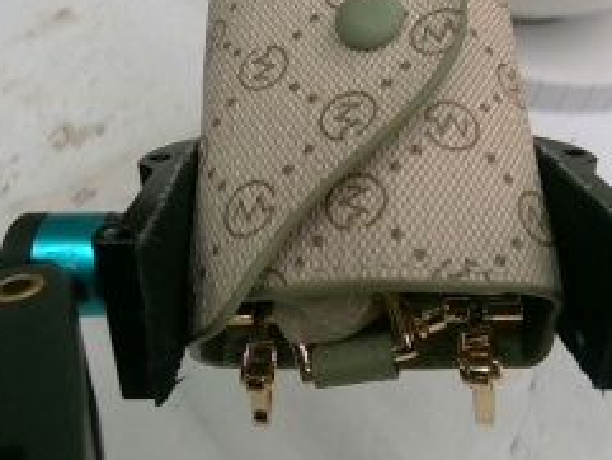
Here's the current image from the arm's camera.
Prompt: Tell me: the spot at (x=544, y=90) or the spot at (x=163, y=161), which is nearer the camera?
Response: The spot at (x=163, y=161), I think.

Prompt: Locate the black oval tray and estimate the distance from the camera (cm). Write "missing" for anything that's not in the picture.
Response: missing

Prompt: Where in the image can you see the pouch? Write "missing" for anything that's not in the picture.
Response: (x=369, y=133)

